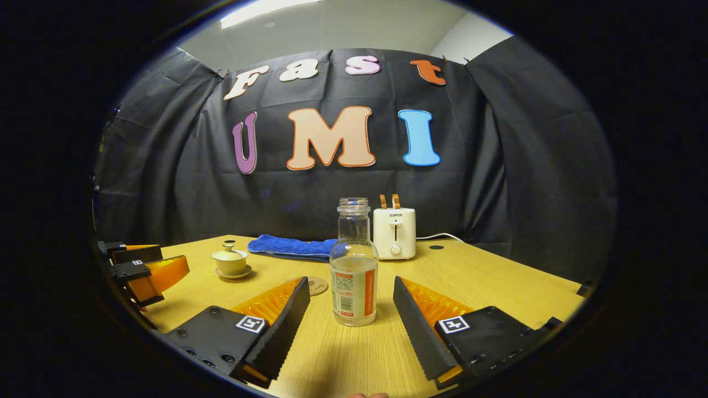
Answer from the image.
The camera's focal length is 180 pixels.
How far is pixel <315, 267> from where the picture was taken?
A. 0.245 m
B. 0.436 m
B

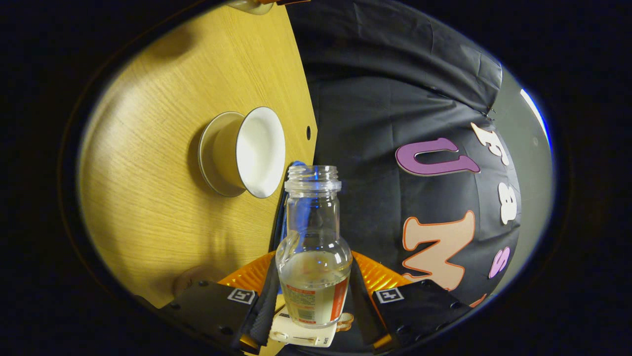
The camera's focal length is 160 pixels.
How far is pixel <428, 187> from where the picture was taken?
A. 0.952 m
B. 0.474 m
B

